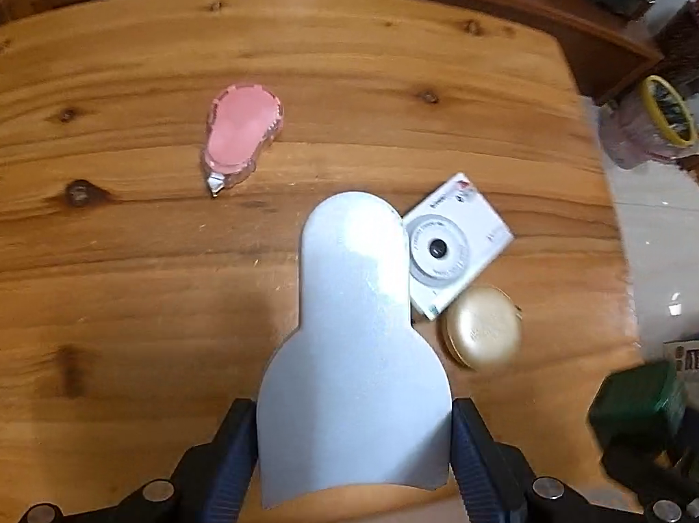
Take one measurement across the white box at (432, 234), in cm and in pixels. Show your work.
Physical size: about 5.6 cm
Endpoints: (409, 211), (475, 278)
Size in the image = sqrt((475 - 409)^2 + (278 - 211)^2) = 94 px
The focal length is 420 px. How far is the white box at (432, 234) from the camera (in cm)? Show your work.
Distance from the camera = focal length * physical size / size in the image = 420 * 5.6 / 94 = 25.0 cm
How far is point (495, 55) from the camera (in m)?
0.310
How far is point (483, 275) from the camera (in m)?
0.267
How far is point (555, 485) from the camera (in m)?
0.075
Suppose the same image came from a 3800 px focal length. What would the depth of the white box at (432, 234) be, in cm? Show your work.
Distance from the camera = focal length * physical size / size in the image = 3800 * 5.6 / 94 = 226.4 cm
